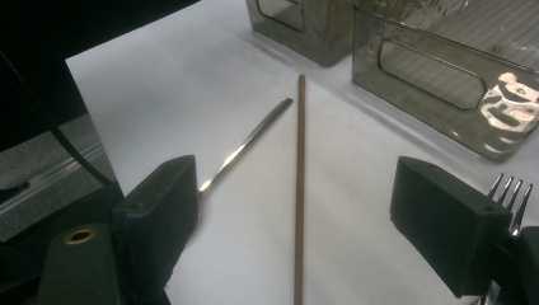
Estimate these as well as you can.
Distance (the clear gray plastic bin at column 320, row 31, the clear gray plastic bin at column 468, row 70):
6 inches
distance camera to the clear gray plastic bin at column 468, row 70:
7 inches
